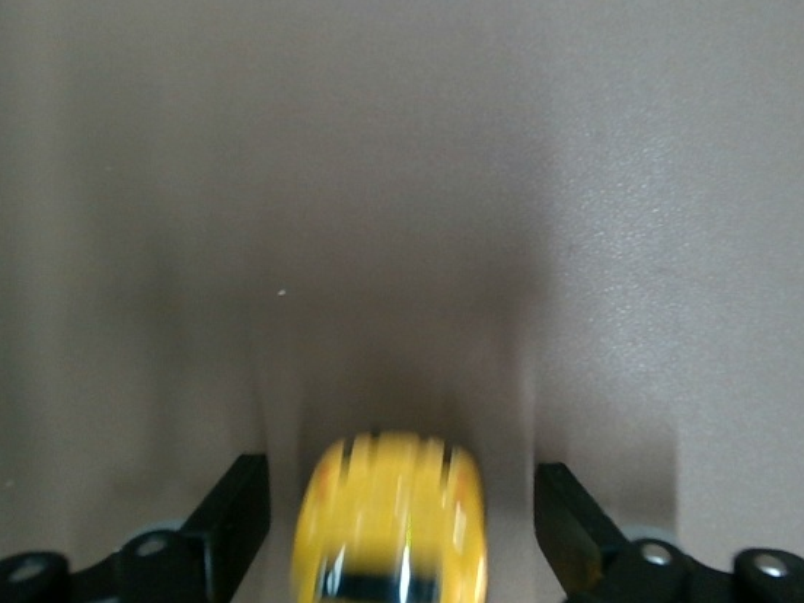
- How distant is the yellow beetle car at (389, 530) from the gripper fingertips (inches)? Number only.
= 1.9
